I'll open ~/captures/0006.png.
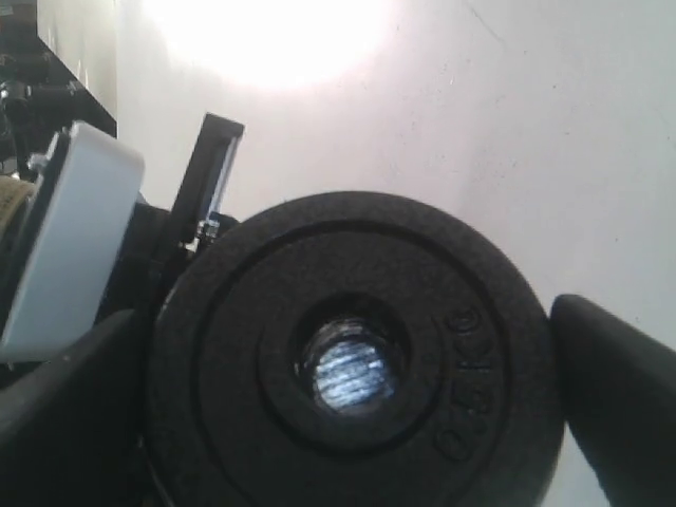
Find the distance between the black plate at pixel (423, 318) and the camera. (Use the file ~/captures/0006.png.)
The black plate at pixel (423, 318) appears at a camera distance of 97 millimeters.
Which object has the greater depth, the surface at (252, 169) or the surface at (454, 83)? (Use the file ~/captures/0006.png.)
When the surface at (252, 169) and the surface at (454, 83) are compared by camera distance, the farther is the surface at (252, 169).
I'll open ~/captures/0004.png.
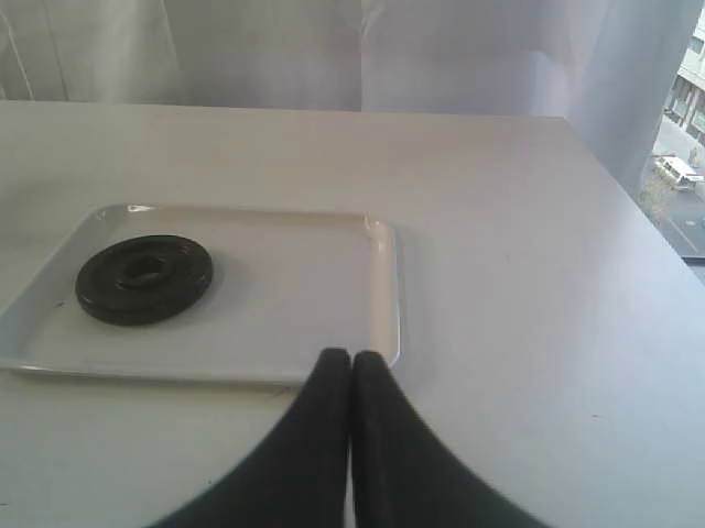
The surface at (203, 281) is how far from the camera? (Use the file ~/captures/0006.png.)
The surface at (203, 281) is at a depth of 100 millimeters.
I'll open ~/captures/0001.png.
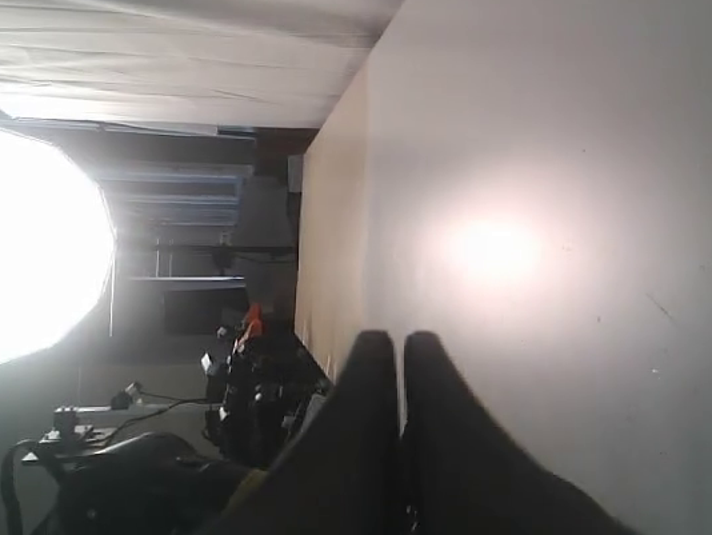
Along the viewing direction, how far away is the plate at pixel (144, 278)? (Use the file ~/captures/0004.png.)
The camera sees the plate at pixel (144, 278) at a depth of 346 millimeters.
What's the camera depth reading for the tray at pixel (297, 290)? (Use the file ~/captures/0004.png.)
The distance from the camera to the tray at pixel (297, 290) is 355 millimeters.
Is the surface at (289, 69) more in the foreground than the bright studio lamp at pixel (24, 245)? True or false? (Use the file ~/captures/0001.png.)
True.
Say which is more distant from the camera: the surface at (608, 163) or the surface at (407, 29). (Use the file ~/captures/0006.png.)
Comparing how far the surface at (608, 163) and the surface at (407, 29) are from the camera, the farther is the surface at (407, 29).
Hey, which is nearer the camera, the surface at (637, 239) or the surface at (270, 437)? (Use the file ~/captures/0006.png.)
Between the surface at (637, 239) and the surface at (270, 437), the one more in the foreground is the surface at (270, 437).
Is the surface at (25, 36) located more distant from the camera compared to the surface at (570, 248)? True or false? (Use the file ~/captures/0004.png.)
True.
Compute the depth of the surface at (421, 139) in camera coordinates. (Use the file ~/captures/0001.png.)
The surface at (421, 139) has a depth from the camera of 822 millimeters.
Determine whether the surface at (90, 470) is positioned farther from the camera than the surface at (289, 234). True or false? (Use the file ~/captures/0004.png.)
False.
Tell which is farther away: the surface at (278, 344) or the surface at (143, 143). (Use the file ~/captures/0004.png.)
Comparing how far the surface at (278, 344) and the surface at (143, 143) are from the camera, the farther is the surface at (143, 143).
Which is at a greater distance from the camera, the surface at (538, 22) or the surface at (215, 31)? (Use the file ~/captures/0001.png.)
In terms of distance to the camera, between the surface at (538, 22) and the surface at (215, 31) the larger belongs to the surface at (215, 31).
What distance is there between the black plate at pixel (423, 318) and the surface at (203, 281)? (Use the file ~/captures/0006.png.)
The surface at (203, 281) lies at a distance from the black plate at pixel (423, 318) of about 42 millimeters.
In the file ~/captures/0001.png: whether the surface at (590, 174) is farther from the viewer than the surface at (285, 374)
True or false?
False.
